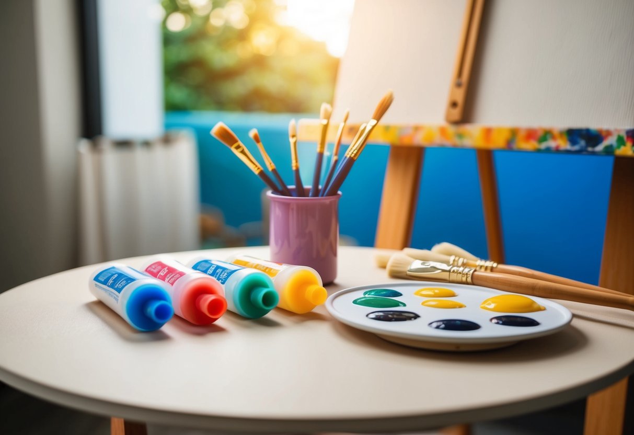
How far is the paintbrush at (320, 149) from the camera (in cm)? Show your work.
Edges: (327, 103), (312, 197)
Physical size across the view ≈ 11.9 cm
Size in the image = sqrt((327 - 312)^2 + (197 - 103)^2) = 95 px
Focal length ≈ 590 px
Depth = focal length * physical size / size in the image = 590 * 11.9 / 95 = 73.9 cm
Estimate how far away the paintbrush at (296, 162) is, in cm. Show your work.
Edges: (290, 121), (300, 196)
Physical size across the view ≈ 9.6 cm
Size in the image = sqrt((300 - 290)^2 + (196 - 121)^2) = 76 px
Depth = focal length * physical size / size in the image = 590 * 9.6 / 76 = 74.5 cm
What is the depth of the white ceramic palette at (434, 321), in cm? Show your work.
Edges: (325, 302), (570, 322)
Physical size across the view ≈ 21.3 cm
Size in the image = sqrt((570 - 325)^2 + (322 - 302)^2) = 246 px
Depth = focal length * physical size / size in the image = 590 * 21.3 / 246 = 51.1 cm
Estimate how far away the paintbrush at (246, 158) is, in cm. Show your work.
Edges: (212, 129), (282, 193)
Physical size across the view ≈ 11.3 cm
Size in the image = sqrt((282 - 212)^2 + (193 - 129)^2) = 95 px
Depth = focal length * physical size / size in the image = 590 * 11.3 / 95 = 70.2 cm
